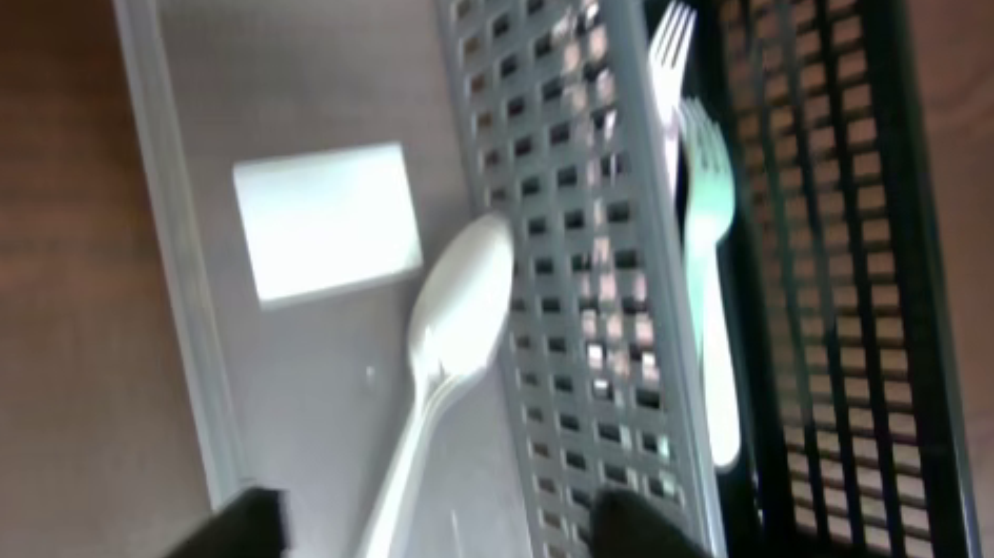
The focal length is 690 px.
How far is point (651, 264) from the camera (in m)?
0.19
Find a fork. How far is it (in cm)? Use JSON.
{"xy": [670, 28], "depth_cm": 28.5}
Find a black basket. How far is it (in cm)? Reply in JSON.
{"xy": [843, 489], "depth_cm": 27.6}
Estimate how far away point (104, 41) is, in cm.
21.1
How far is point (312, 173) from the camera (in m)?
0.23
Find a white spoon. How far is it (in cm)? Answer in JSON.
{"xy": [460, 310], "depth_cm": 24.4}
